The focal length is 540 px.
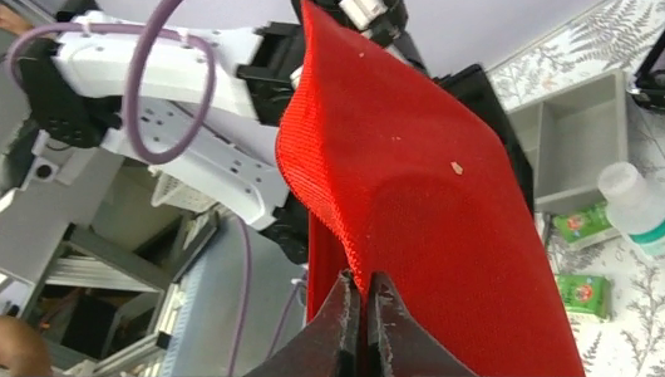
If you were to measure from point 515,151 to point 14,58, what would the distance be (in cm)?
41.8

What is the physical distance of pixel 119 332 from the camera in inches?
115.64

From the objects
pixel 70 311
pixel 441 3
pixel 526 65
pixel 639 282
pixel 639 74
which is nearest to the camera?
pixel 639 282

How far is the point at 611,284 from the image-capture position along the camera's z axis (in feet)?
1.451

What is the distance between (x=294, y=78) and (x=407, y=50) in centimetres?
8.4

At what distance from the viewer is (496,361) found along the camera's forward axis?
14.8cm

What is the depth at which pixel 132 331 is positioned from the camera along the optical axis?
9.555 feet

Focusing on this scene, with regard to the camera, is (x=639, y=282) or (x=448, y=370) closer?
(x=448, y=370)

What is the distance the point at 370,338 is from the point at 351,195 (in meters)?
0.059

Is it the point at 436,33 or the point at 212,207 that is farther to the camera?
the point at 212,207

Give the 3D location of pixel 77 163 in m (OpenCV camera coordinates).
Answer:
(-0.438, -0.041, 0.966)

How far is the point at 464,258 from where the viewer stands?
156 mm

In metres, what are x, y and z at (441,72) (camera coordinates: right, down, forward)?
(0.171, -0.181, 0.846)

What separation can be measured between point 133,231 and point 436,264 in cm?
303.0

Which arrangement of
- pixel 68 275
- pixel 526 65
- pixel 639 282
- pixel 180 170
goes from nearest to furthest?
pixel 639 282
pixel 180 170
pixel 526 65
pixel 68 275

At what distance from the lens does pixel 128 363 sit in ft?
3.377

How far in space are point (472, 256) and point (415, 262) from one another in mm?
21

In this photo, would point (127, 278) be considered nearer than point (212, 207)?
No

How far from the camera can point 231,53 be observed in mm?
440

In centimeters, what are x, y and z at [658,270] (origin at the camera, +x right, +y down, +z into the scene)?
(26.4, 6.6, 41.9)

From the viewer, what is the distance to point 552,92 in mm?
578

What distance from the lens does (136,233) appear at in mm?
2975

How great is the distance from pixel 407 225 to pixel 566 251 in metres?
0.399
